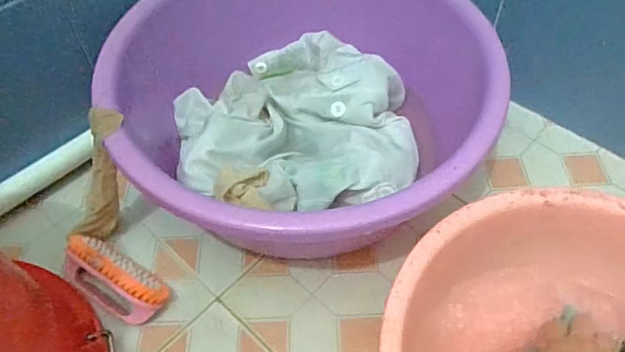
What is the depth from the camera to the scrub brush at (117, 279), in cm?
56.3
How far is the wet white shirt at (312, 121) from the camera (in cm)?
66.8
